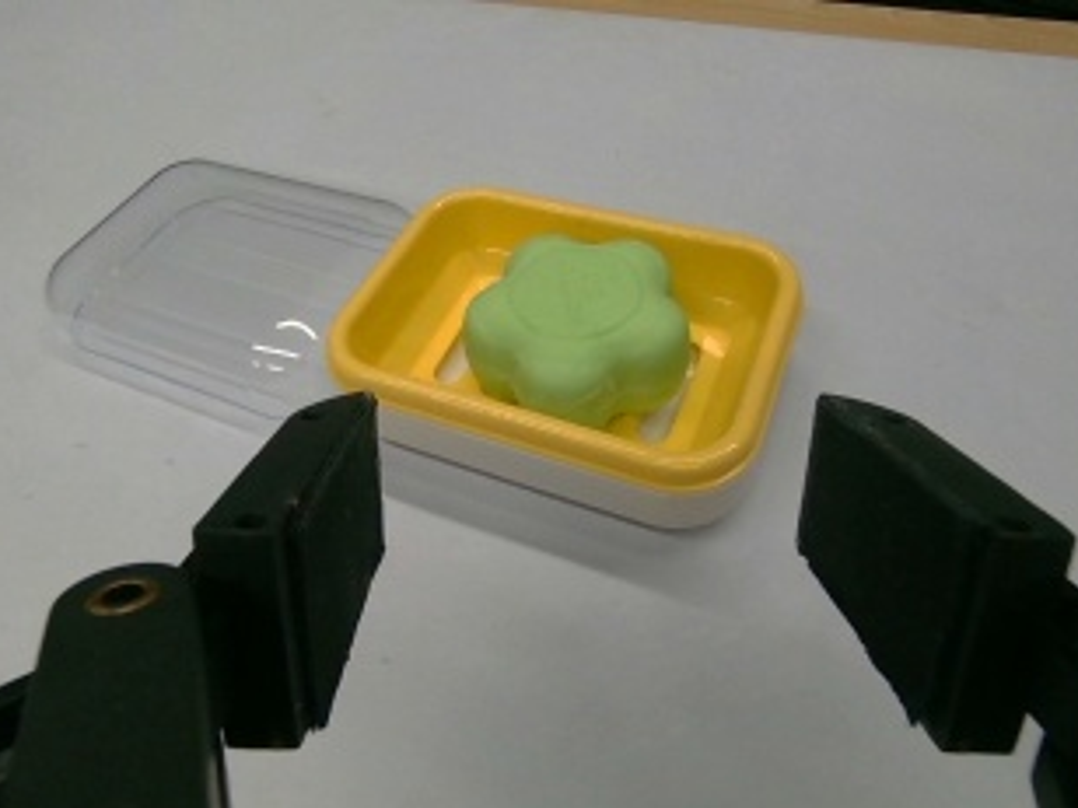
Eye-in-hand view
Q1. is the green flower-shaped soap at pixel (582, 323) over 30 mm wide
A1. Yes

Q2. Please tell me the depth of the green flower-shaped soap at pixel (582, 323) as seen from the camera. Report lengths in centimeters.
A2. 20.6 cm

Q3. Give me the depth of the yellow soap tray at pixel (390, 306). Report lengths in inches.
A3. 9.7 in

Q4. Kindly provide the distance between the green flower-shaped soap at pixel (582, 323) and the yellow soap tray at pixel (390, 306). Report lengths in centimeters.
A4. 7.3 cm

